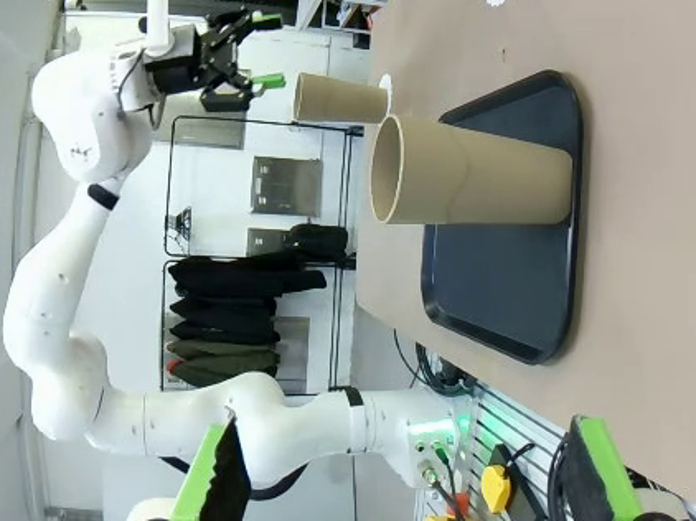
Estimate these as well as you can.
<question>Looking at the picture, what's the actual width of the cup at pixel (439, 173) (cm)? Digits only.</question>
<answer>7.2</answer>
